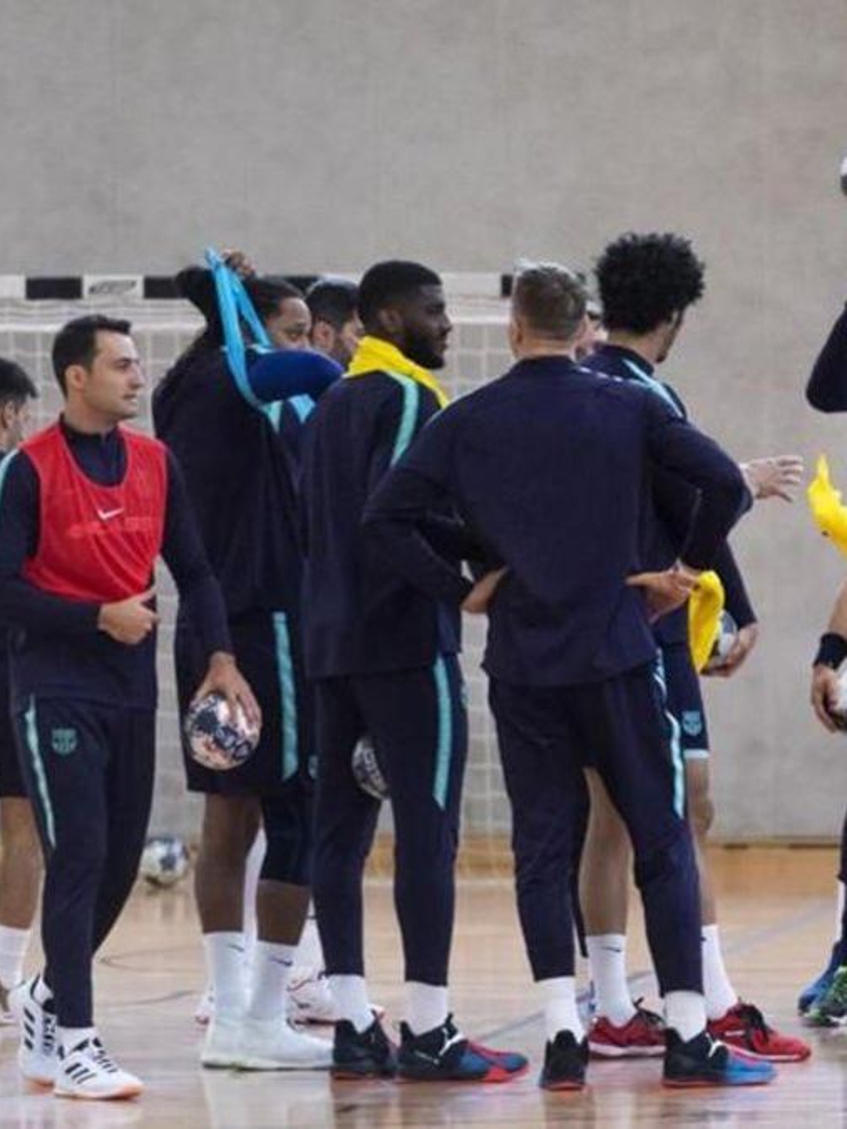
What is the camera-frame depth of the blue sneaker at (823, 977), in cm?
1778.1
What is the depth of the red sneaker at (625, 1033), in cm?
1617.2
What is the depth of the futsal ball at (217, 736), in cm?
1518.7
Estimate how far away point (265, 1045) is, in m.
15.906
